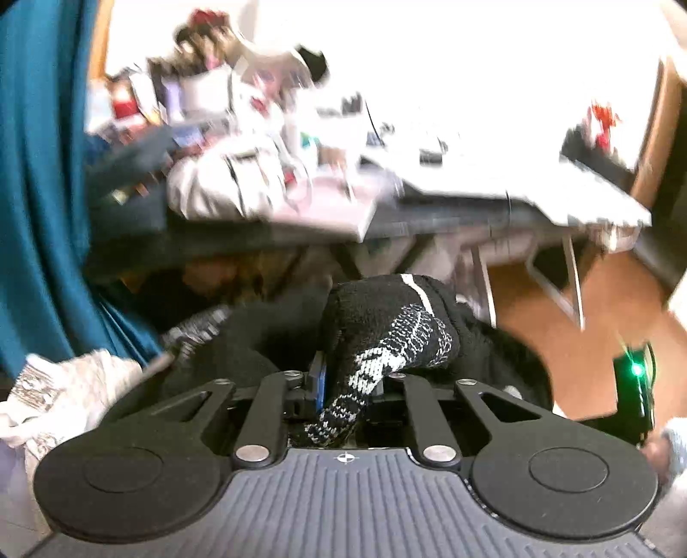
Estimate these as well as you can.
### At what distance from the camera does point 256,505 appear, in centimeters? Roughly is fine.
5cm.

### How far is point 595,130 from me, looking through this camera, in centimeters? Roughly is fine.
114cm.

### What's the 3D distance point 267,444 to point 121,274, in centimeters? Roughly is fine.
50cm.

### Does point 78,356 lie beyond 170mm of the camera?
Yes.

